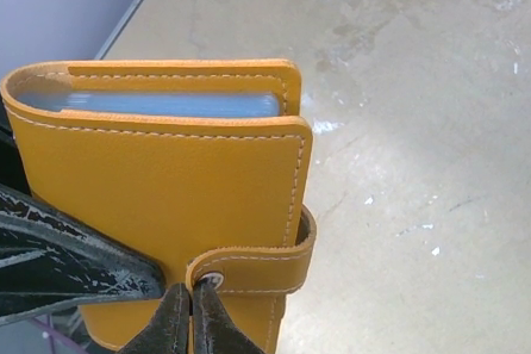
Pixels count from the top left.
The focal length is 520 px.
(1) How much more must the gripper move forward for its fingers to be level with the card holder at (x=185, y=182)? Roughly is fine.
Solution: The approach-axis offset between the TCP and the card holder at (x=185, y=182) is 0.01 metres.
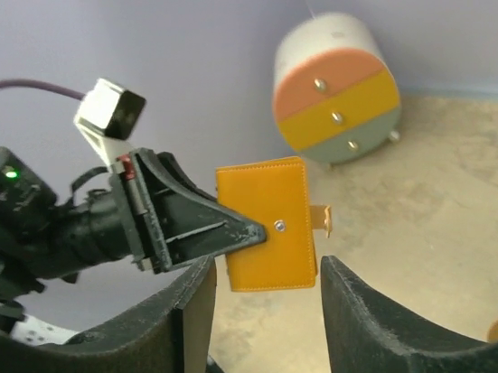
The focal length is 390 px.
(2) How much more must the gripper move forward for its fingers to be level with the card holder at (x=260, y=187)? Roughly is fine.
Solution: The approach-axis offset between the TCP and the card holder at (x=260, y=187) is 0.14 metres.
